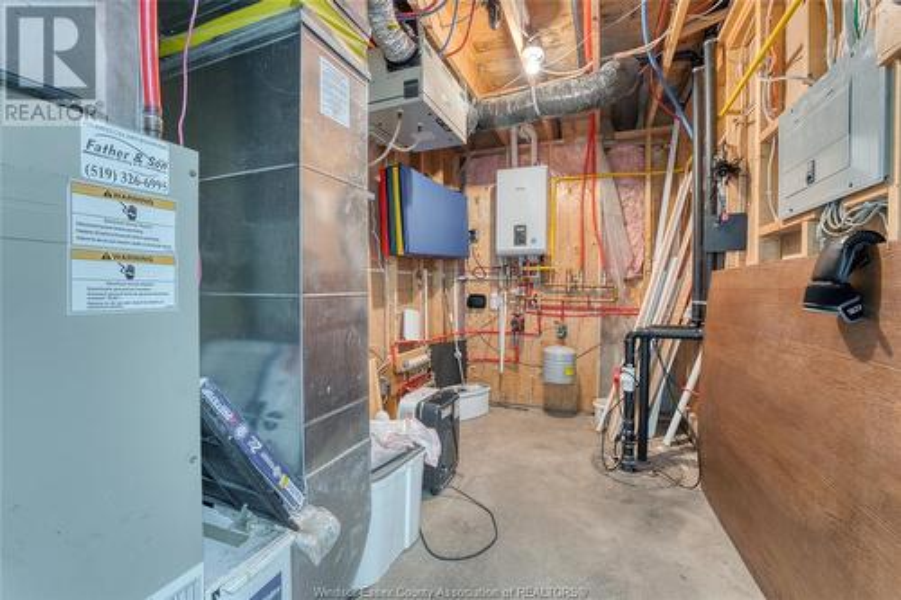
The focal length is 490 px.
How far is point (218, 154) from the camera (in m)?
1.616
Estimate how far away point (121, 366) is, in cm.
98.6
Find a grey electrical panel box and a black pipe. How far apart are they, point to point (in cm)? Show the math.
Grey electrical panel box: pixel (835, 134), depth ~ 157.9 cm
Black pipe: pixel (698, 204), depth ~ 277.2 cm
Difference in the image plane ~ 16.3 cm
Depth difference = 277.2 - 157.9 = 119.3 cm
Total distance = sqrt(difference in the image plane**2 + depth difference**2) = sqrt(16.3**2 + 119.3**2) = 120.4 cm
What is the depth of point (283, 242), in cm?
152.8
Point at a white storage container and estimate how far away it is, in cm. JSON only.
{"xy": [391, 516], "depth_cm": 193.9}
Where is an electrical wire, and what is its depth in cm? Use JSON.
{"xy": [471, 554], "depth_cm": 202.2}
